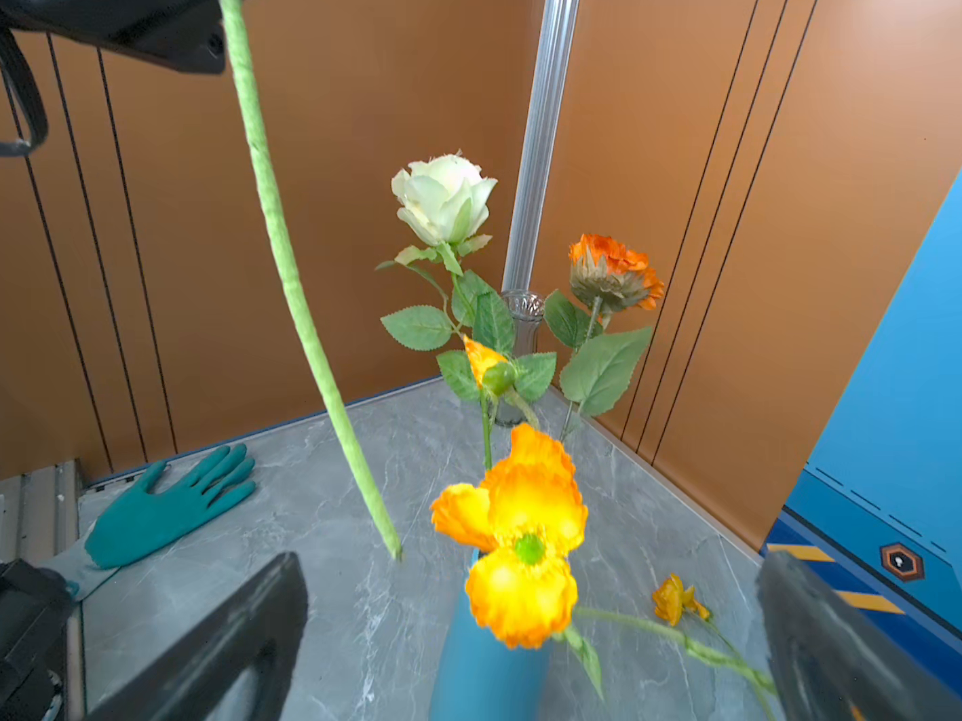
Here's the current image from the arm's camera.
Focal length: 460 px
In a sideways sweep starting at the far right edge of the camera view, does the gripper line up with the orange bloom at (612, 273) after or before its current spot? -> Before.
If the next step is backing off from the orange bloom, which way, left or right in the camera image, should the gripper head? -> Left.
